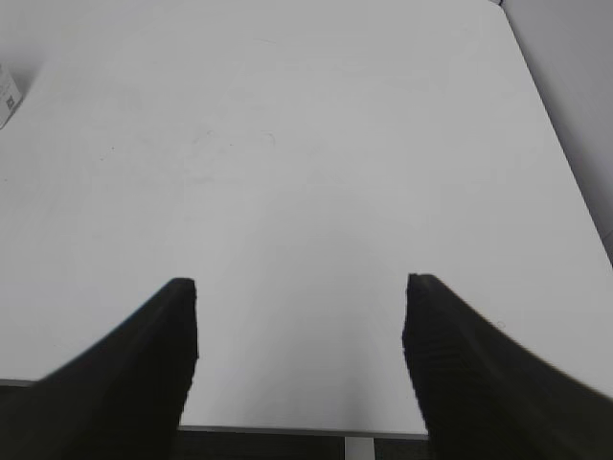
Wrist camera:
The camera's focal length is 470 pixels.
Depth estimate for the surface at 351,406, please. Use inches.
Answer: 13.2 inches
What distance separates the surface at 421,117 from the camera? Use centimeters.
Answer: 52.1 centimeters
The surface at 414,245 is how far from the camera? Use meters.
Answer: 0.419 meters
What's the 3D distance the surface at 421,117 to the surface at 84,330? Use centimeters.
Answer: 38.8 centimeters
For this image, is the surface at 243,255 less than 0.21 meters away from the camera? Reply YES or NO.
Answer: NO
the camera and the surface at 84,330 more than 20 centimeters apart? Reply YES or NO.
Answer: YES
